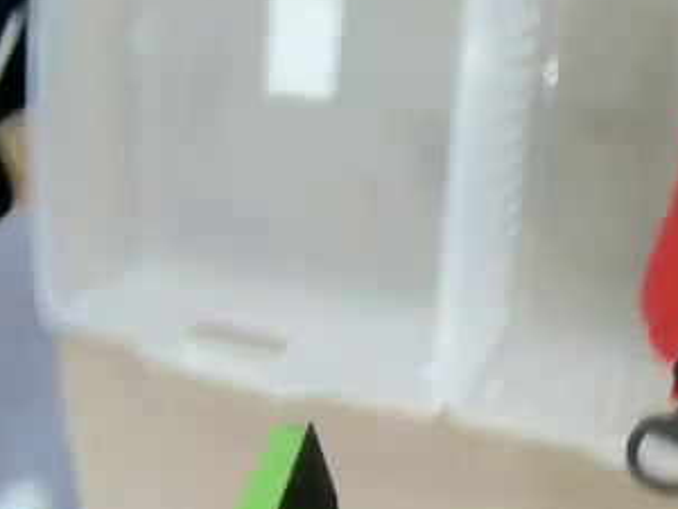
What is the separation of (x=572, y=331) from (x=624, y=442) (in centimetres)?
7.8

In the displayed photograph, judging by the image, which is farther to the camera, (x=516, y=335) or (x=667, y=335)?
(x=516, y=335)

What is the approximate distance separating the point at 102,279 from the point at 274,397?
0.385 ft

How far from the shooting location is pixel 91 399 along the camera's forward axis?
52.4cm

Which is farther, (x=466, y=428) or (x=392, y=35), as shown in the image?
(x=466, y=428)

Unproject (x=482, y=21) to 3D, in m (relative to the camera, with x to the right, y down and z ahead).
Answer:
(0.051, -0.085, 0.287)

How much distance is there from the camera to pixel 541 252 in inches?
14.89

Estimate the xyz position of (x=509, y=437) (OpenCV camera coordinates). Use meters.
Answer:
(0.087, 0.097, 0.418)

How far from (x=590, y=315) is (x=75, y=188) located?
0.860 ft

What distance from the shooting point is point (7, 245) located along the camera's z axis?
5.935ft

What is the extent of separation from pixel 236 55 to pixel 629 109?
196mm

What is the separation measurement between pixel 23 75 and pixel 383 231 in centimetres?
30.7

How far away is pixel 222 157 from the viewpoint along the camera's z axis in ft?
1.403

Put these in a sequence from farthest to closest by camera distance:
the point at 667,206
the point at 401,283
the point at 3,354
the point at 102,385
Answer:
the point at 3,354 > the point at 102,385 > the point at 401,283 > the point at 667,206

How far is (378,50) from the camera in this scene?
0.379 m

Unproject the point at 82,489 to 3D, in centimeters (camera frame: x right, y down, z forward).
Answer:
(-18.8, 16.8, 55.8)

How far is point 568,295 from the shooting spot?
0.379 metres

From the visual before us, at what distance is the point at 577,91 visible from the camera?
34.8 centimetres

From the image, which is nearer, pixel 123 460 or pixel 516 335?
pixel 516 335

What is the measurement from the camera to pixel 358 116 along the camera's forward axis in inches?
15.50

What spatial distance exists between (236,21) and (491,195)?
163 millimetres

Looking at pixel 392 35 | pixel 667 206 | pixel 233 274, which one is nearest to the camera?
pixel 667 206

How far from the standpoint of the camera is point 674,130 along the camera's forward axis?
338 millimetres
